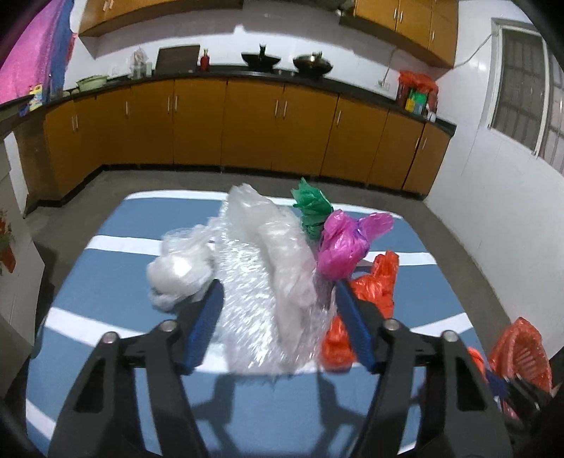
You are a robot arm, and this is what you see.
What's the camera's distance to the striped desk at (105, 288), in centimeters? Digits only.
17.9
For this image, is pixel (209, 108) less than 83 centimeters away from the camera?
No
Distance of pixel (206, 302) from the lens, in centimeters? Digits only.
8.7
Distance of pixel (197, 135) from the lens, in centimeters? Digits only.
135.4
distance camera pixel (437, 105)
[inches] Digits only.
58.9
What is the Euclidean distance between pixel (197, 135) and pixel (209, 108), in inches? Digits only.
8.6
